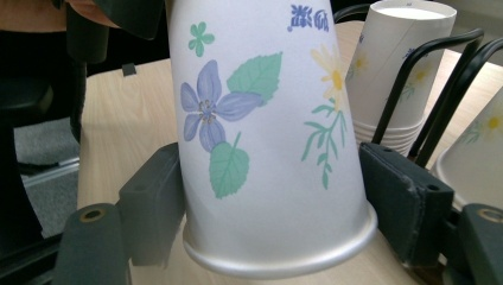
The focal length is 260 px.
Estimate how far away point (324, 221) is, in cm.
7.0
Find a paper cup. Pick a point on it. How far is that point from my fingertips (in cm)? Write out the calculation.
Where the fingertips would meet: at (271, 157), depth ≈ 11.2 cm
Paper cup: at (267, 137), depth ≈ 6.8 cm
Forward = object depth − fingertip depth = 6.8 − 11.2 = -4.4 cm
Right of the fingertips ≈ -0.5 cm
Down from the fingertips ≈ -0.8 cm
Total distance = √(forward² + right² + down²) = √((-4.4)² + (-0.5)² + (-0.8)²) = 4.5 cm
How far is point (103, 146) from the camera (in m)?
0.289
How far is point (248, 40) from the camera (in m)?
0.067
